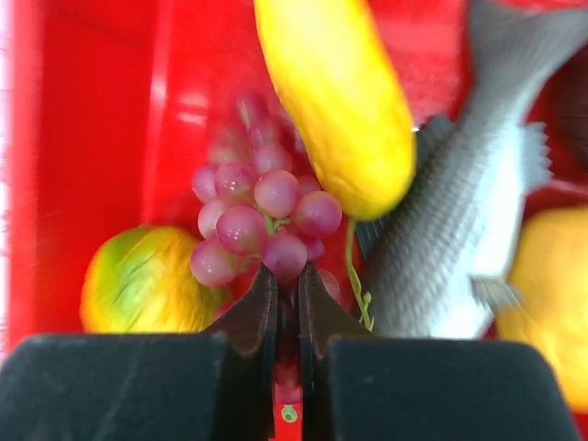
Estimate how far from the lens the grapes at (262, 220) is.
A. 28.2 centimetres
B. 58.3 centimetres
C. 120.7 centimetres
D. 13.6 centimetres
D.
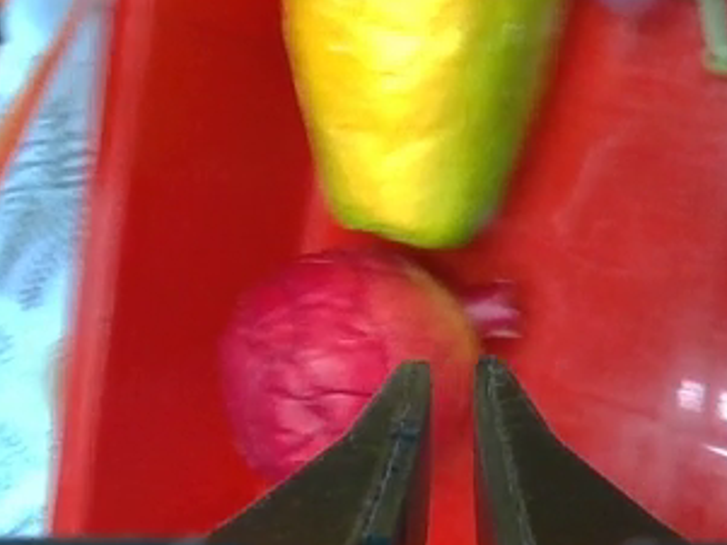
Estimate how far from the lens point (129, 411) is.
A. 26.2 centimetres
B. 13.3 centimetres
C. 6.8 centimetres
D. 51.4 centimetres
A.
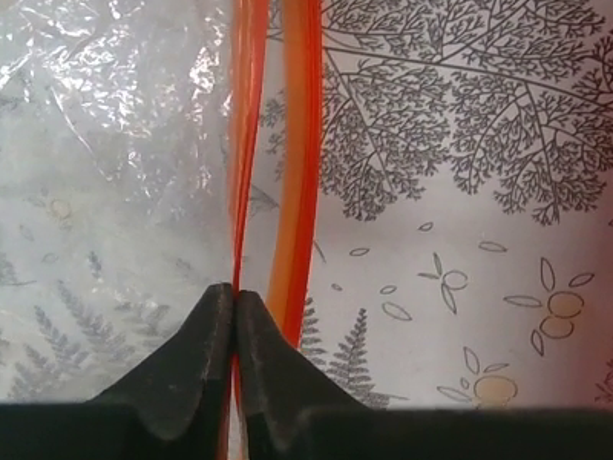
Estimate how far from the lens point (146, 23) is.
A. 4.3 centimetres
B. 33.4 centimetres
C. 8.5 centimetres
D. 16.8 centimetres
D.
